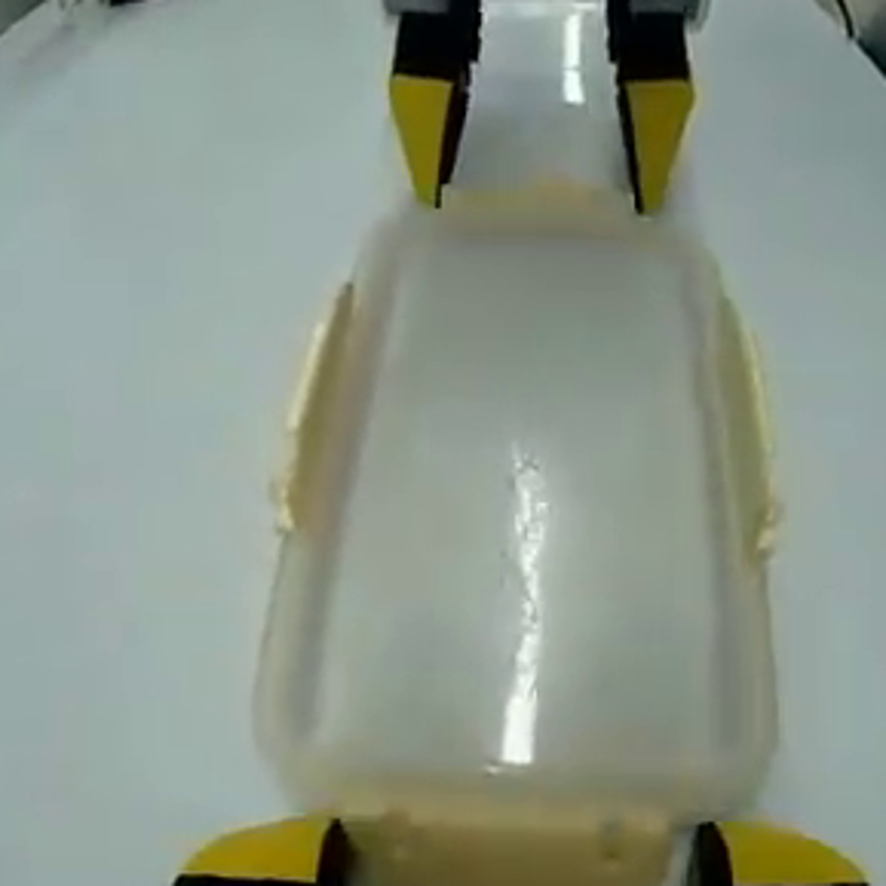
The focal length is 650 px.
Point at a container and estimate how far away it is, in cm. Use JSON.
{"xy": [519, 663], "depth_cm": 13.8}
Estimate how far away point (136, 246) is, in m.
0.21
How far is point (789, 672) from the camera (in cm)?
13.7
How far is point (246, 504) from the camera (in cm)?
15.6
